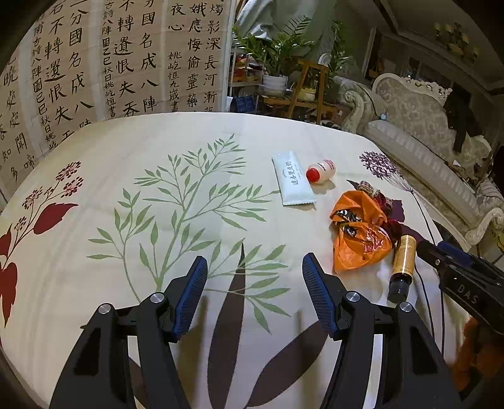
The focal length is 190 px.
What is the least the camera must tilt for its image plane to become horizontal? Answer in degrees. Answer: 45
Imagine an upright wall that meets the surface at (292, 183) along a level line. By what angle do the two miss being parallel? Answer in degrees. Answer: 72
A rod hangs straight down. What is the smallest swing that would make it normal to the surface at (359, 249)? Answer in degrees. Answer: 45
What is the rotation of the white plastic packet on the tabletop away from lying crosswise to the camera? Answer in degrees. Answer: 84
